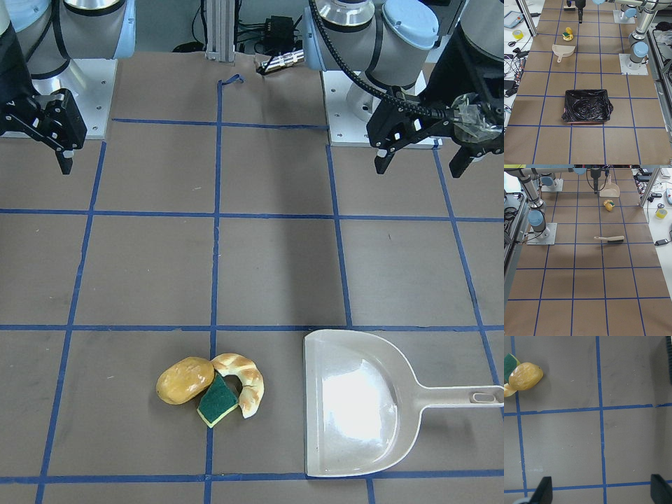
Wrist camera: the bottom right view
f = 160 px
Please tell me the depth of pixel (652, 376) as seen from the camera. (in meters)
0.472
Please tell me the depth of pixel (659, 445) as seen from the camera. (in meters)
0.492
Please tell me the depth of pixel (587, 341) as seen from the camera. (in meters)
0.462
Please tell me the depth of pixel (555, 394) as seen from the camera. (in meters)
0.475
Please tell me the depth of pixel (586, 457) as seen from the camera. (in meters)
0.493
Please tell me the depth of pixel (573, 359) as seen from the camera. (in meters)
0.466
